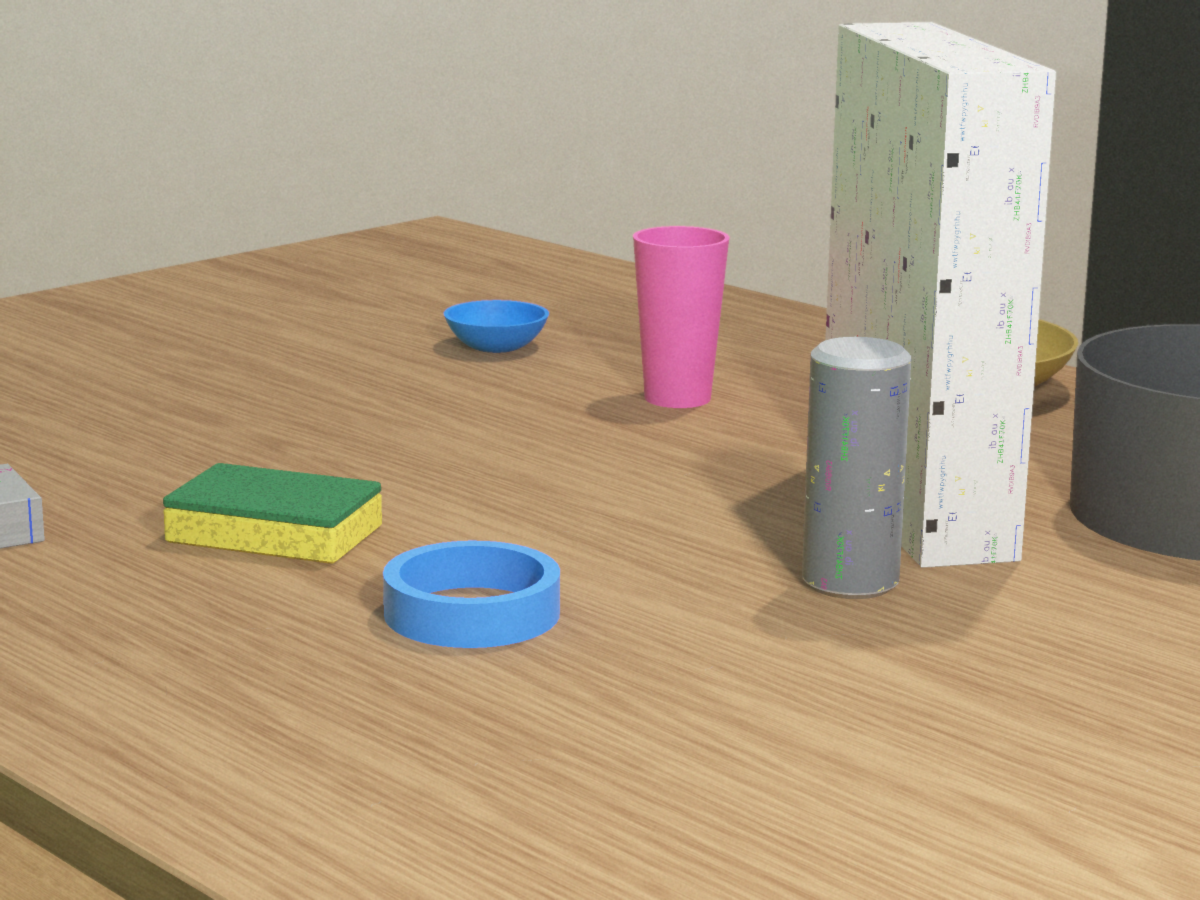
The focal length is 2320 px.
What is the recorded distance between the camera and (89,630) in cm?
119.4

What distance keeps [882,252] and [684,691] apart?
329 millimetres

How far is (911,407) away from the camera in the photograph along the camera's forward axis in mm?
1294

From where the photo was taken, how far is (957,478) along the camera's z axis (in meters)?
1.280

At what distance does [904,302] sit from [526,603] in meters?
0.286

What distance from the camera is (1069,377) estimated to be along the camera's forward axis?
1662mm

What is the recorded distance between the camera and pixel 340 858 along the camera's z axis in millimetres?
963

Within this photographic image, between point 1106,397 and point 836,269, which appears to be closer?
point 1106,397

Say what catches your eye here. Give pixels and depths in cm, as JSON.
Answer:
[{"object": "can", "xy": [855, 466], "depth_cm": 122.0}]

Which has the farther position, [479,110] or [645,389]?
[479,110]

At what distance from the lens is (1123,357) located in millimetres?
1425

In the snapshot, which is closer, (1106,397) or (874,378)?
(874,378)

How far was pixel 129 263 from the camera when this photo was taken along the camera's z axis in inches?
164.44

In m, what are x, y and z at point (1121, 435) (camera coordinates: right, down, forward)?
(0.296, -0.008, 1.317)

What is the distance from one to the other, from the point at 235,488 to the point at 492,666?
247 millimetres

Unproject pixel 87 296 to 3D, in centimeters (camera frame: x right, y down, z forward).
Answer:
(-41.1, -12.3, 185.6)

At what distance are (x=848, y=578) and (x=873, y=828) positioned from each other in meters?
0.263

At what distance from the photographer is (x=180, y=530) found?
4.304ft
